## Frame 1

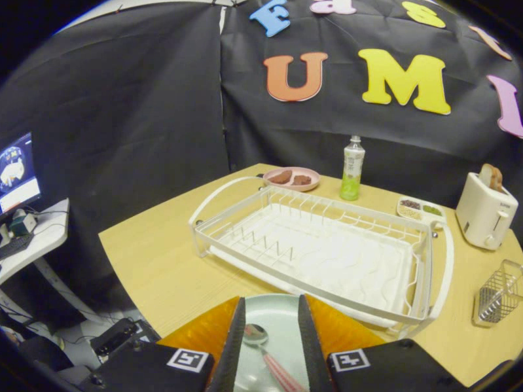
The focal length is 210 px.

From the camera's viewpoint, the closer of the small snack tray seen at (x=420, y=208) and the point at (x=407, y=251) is the point at (x=407, y=251).
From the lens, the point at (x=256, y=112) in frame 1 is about 38.3 inches away.
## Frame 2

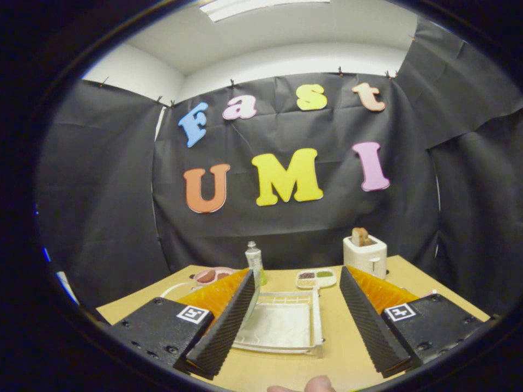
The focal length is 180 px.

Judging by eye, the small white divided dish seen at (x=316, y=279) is 23.0 inches from the camera.
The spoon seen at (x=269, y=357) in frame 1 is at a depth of 6.4 inches.
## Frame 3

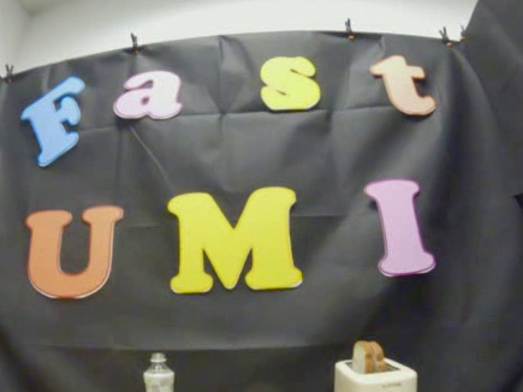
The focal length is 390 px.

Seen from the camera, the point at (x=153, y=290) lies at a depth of 38.0 inches.
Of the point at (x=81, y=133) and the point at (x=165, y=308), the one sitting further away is the point at (x=81, y=133).
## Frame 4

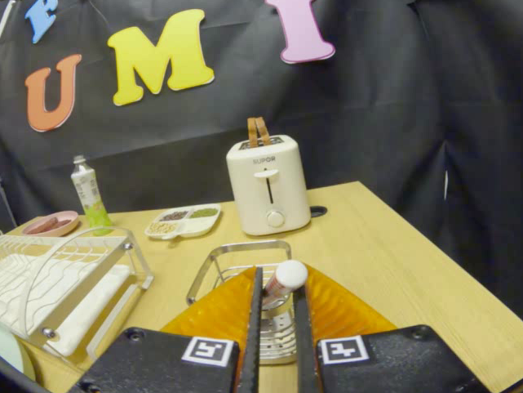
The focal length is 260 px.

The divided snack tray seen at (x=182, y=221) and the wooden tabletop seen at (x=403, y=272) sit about 17.4 inches from each other.
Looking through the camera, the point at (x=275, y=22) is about 24.1 inches away.
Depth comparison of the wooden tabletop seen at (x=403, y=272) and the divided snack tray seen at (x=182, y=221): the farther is the divided snack tray.
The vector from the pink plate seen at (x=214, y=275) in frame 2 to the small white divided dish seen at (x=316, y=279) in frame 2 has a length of 17.9 inches.
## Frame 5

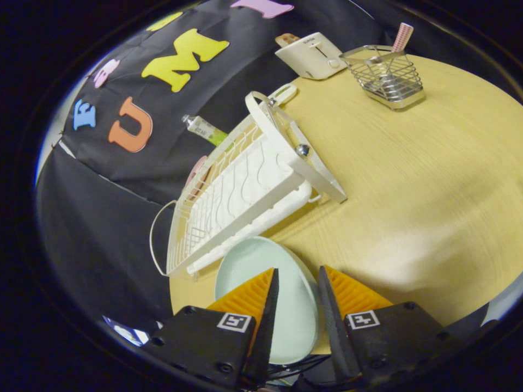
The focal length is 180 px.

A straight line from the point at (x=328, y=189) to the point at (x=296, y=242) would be 3.1 inches long.
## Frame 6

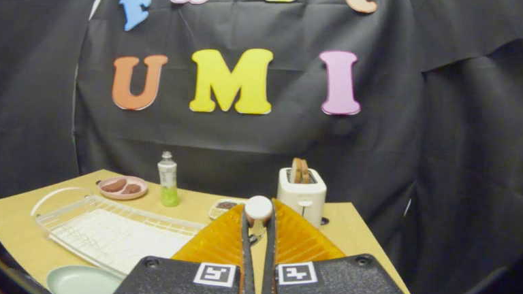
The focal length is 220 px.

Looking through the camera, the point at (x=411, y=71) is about 29.9 inches away.
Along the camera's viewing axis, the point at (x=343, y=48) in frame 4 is 24.8 inches out.
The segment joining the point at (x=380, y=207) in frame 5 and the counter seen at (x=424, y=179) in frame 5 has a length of 2.1 inches.
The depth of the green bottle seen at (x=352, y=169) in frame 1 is 22.5 inches.
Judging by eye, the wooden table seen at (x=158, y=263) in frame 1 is 14.1 inches from the camera.
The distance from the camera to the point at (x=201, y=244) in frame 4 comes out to 18.2 inches.
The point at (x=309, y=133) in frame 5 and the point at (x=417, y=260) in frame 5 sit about 10.9 inches from each other.
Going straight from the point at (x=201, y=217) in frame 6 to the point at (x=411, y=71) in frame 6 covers 42.4 inches.
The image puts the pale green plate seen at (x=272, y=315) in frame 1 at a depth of 9.0 inches.
